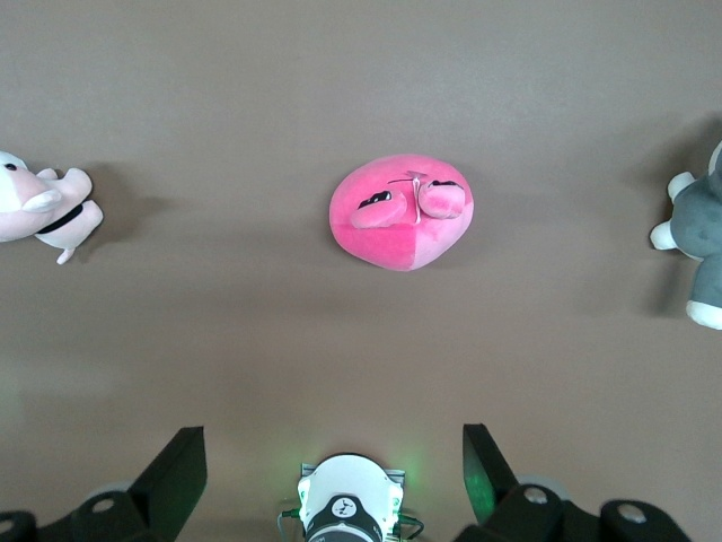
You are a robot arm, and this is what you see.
The depth at the spot at pixel column 639, row 223 is 63.6 cm.
Weighing the spot at pixel column 285, row 253 against the spot at pixel column 279, row 505 for camera distance, the nearer is the spot at pixel column 285, row 253.
In this image, the depth of the spot at pixel column 514, row 392 is roughly 72.2 cm.
The spot at pixel column 236, row 481 lies at roughly 81.2 cm from the camera.
Straight-line distance, the spot at pixel column 514, row 392 to the spot at pixel column 484, row 315: 14.7 cm.
